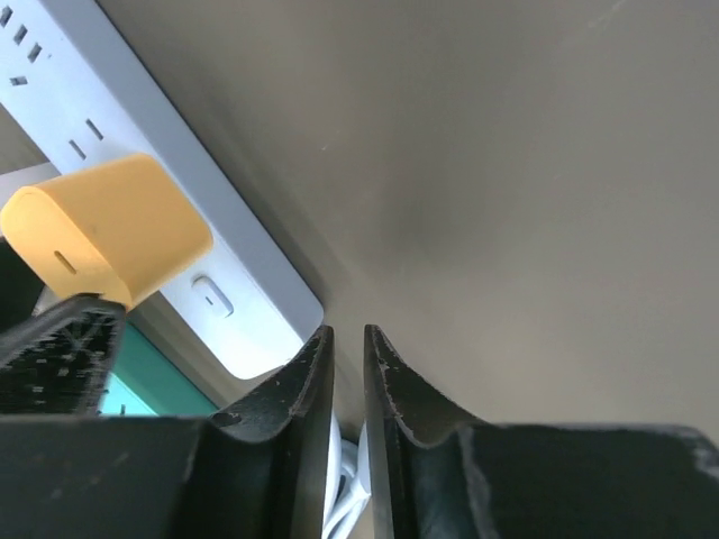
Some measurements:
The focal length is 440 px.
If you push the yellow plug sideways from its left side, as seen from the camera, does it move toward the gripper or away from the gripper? Toward the gripper
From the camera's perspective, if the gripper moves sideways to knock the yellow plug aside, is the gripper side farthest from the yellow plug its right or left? Right
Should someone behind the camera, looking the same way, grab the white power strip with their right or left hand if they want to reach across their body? Right
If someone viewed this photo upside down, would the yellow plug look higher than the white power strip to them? Yes
